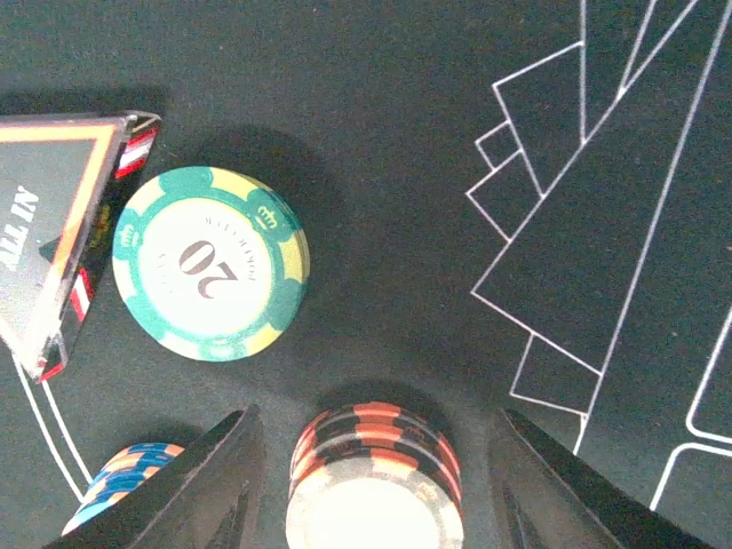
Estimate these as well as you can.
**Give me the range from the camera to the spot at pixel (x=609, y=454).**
102 mm

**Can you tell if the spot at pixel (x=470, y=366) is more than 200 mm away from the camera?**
No

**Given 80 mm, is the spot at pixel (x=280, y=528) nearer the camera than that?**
No

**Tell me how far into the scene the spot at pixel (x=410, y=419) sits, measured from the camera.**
101 mm

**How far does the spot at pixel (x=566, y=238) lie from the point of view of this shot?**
92 mm

